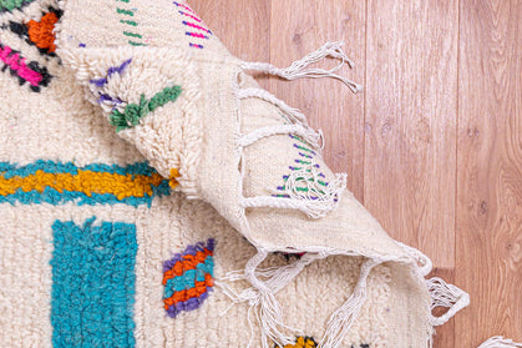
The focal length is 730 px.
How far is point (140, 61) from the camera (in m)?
0.61
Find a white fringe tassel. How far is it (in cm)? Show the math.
Location: (308, 66)
Endpoints: (241, 67), (351, 65)
Span in pixels = sqrt((351 - 241)^2 + (67 - 65)^2) = 110 px
Physical span ≈ 11.0 cm
Distance from the camera = focal length * physical span / span in pixels = 730 * 11.0 / 110 = 73.0 cm
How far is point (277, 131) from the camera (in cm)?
64.8
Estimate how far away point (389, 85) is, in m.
0.74
